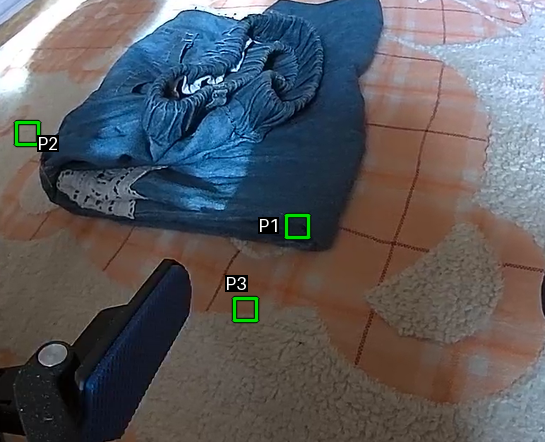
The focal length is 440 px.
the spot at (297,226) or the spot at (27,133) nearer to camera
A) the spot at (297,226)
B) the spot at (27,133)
A
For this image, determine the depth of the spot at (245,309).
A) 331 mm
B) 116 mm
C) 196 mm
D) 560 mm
C
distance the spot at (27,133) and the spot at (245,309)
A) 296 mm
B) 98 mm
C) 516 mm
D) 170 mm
A
